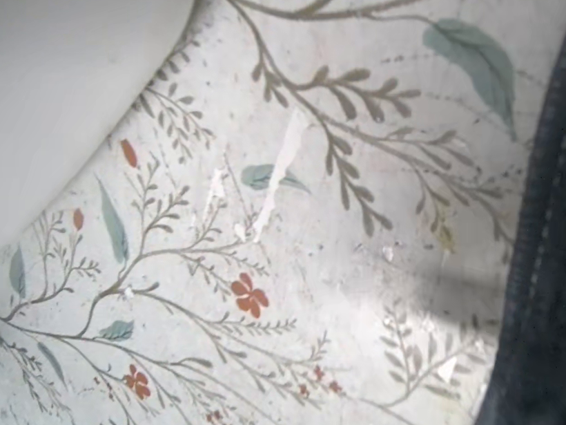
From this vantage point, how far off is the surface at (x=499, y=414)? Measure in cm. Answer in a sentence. In camera coordinates, the surface at (x=499, y=414) has a depth of 9.7 cm.
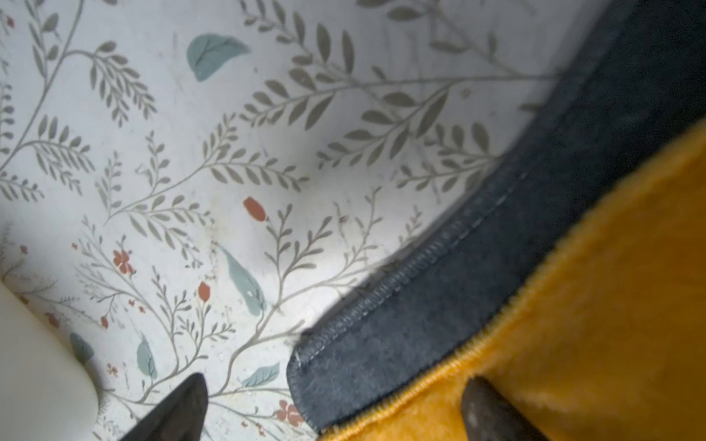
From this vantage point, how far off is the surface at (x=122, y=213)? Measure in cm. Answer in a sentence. In camera coordinates, the surface at (x=122, y=213) has a depth of 12.3 cm.
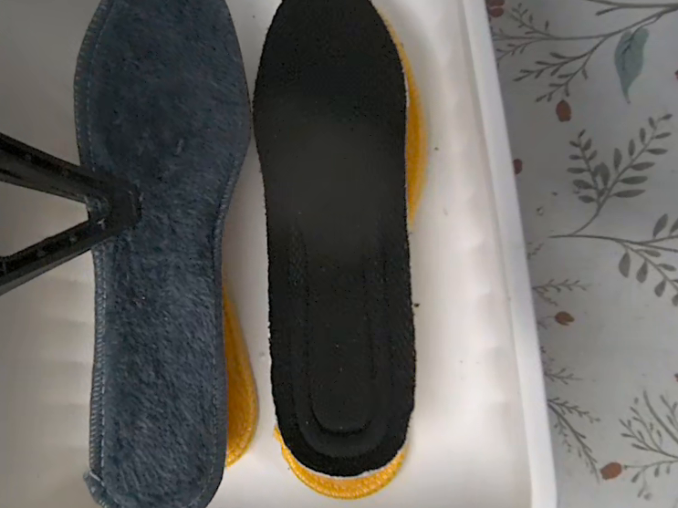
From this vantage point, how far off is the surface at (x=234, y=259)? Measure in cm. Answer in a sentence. In camera coordinates, the surface at (x=234, y=259) has a depth of 32.0 cm.
